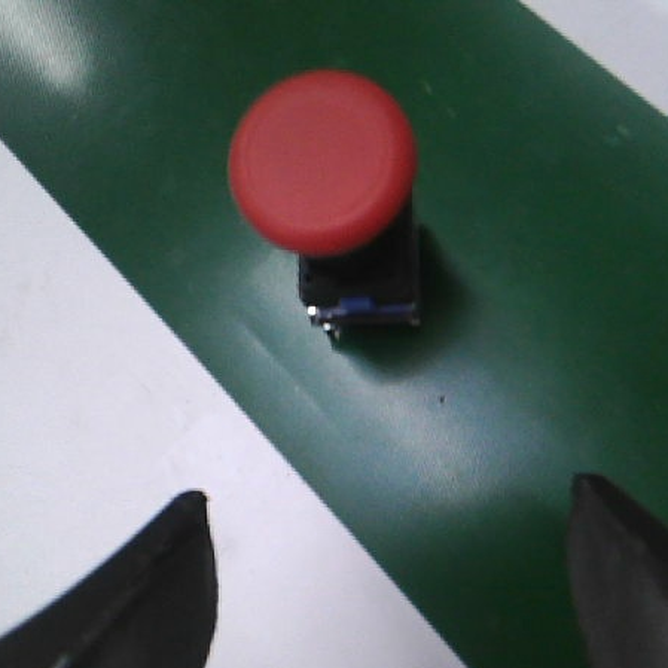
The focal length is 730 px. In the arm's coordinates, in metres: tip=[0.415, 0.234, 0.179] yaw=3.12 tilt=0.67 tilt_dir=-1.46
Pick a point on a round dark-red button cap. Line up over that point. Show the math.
Round dark-red button cap: at (323, 156)
Spot straight below the gripper: (434, 552)
Error right in the picture ≈ -0.014 m
Error up in the picture ≈ 0.070 m
Picture right, in the arm's axes = (cos(yaw), sin(yaw)) = (cos(3.12), sin(3.12)) = (-1.000, 0.022)
Picture up, in the arm's axes = (-sin(yaw), cos(yaw)) = (-0.022, -1.000)
Move = error right × picture right + error up × picture up = -0.014 × (-1.000, 0.022) + 0.070 × (-0.022, -1.000) = (0.012, -0.070) m
Goal = tip + move = (0.415, 0.234) + (0.012, -0.070) = (0.427, 0.164) m
Length of the move = √(0.012² + (-0.070)²) = 0.071 m
Already lined up (within 0.02 m)? 0.071 ≥ 0.02, so no
